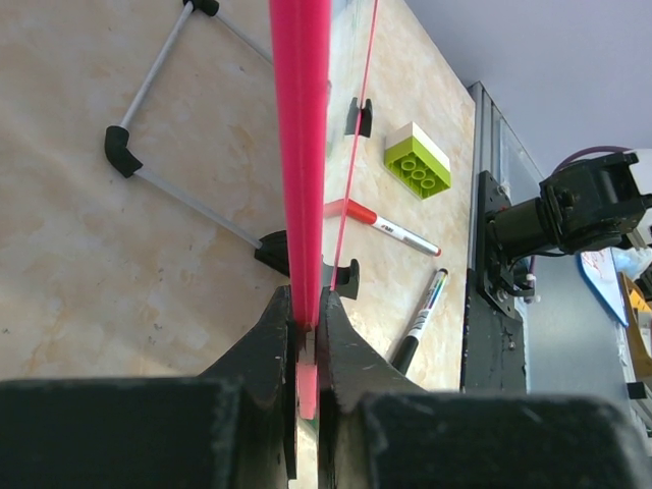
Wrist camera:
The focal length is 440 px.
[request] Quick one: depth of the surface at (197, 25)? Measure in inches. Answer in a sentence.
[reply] The distance between the lens and the surface at (197, 25) is 11 in.
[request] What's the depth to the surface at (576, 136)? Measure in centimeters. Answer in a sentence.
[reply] In camera coordinates, the surface at (576, 136) has a depth of 76 cm.
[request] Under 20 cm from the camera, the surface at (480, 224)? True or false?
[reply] False
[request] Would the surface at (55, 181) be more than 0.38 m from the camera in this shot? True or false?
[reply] False
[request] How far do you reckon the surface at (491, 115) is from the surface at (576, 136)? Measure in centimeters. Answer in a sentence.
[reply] The direct distance between the surface at (491, 115) and the surface at (576, 136) works out to 17 cm.
